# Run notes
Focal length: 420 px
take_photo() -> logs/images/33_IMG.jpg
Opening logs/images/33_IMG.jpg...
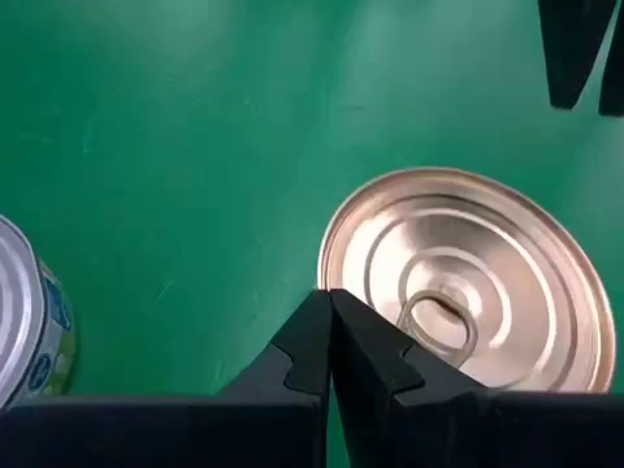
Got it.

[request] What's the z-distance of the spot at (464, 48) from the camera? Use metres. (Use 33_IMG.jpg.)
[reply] Depth: 0.229 meters.
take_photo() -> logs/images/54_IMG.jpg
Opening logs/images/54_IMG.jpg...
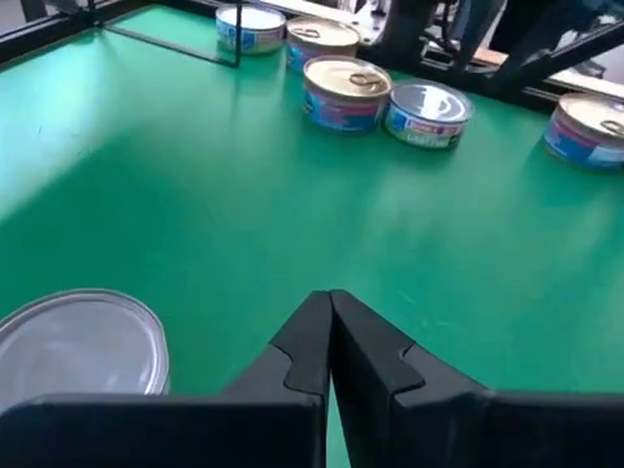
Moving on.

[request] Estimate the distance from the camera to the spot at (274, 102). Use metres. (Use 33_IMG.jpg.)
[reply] It's roughly 0.193 meters from the lens.
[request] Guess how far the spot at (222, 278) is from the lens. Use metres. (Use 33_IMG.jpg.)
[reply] The depth is 0.148 meters.
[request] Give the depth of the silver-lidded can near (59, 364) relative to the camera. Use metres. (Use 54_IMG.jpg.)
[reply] Somewhere near 0.177 meters.
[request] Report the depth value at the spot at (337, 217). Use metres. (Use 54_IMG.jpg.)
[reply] I'd say 0.322 meters.
